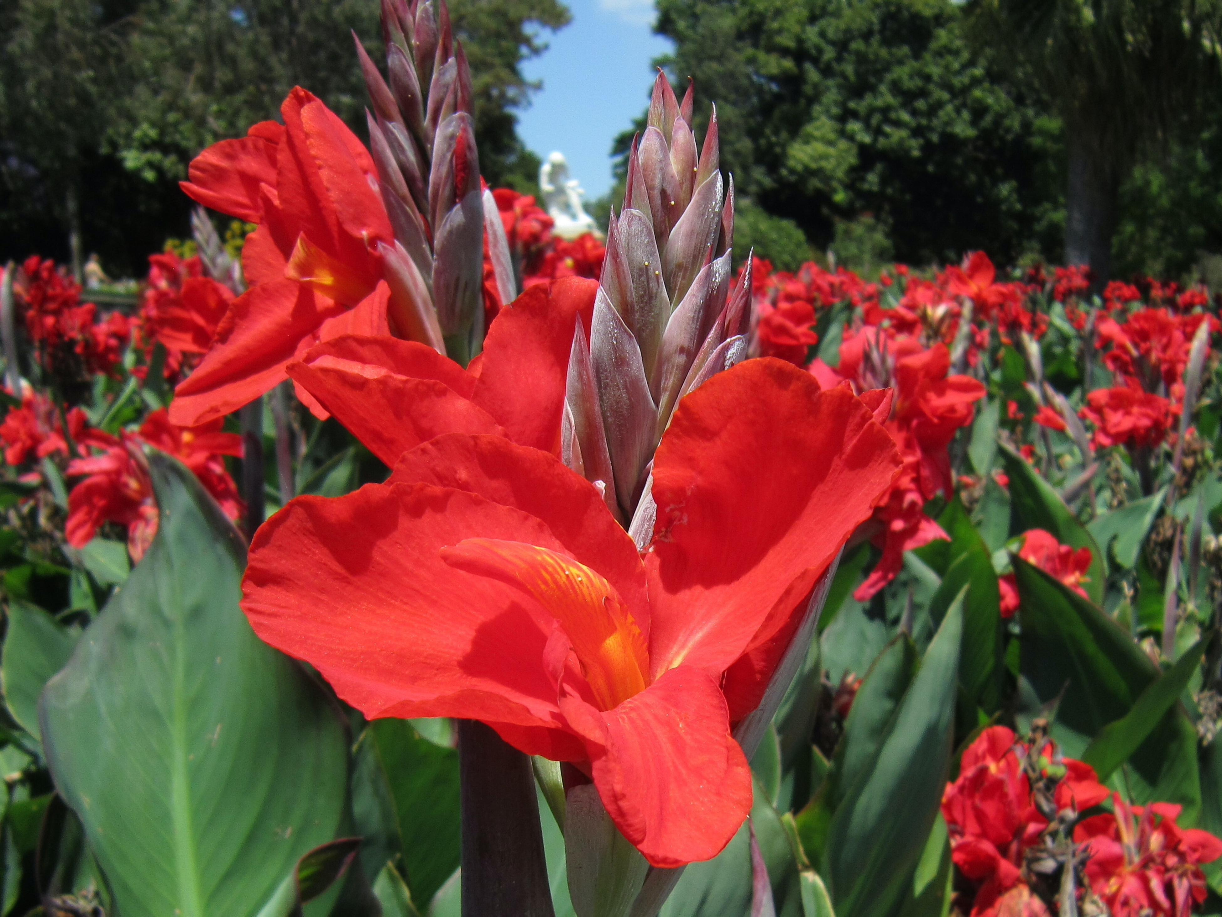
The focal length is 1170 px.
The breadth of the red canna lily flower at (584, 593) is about 12 centimetres.
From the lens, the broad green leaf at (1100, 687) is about 75 centimetres away.
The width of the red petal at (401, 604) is 5 centimetres.
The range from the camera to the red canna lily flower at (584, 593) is 23 centimetres.
